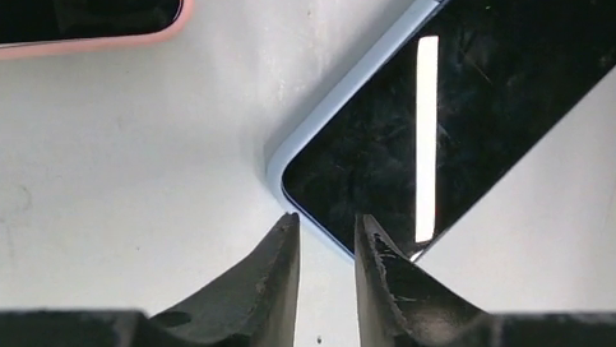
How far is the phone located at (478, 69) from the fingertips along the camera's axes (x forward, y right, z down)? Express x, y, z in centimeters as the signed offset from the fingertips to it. (4.0, 5.8, -5.5)
